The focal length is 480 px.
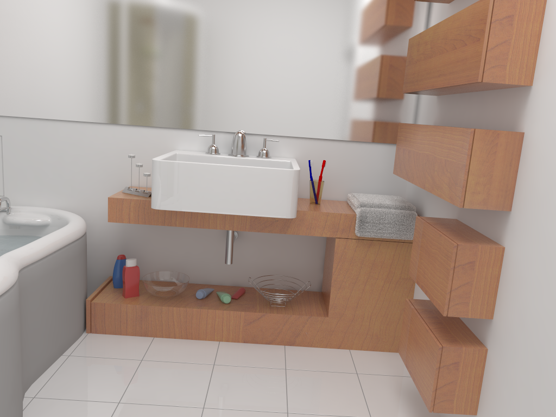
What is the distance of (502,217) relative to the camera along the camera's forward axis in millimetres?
1557

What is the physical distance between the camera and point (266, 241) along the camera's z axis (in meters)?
2.72

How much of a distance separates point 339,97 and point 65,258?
1.57m

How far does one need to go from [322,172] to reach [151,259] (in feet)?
3.56

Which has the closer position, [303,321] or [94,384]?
[94,384]

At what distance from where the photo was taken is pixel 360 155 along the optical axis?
2632mm

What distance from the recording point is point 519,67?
142cm

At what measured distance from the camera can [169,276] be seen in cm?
268

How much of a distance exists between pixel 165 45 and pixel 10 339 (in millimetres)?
1628

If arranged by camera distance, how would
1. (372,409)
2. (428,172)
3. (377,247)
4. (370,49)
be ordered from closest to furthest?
(428,172) → (372,409) → (377,247) → (370,49)

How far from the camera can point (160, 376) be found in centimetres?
210

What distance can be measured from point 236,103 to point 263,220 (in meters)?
0.68

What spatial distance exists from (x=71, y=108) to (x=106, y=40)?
41cm

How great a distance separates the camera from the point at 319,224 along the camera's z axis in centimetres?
234

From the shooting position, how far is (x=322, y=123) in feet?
8.50

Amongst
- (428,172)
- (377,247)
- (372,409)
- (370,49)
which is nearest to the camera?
(428,172)

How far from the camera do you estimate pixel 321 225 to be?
7.67 ft

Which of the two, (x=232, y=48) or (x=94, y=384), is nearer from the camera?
(x=94, y=384)

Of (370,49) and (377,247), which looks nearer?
(377,247)

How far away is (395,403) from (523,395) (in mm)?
748

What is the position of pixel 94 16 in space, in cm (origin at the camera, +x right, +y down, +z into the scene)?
(-95, -99, 248)

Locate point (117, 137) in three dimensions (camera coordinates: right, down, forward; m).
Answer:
(-0.87, -0.39, 2.60)

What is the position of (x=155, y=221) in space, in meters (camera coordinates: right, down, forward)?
(-0.59, 0.06, 2.33)
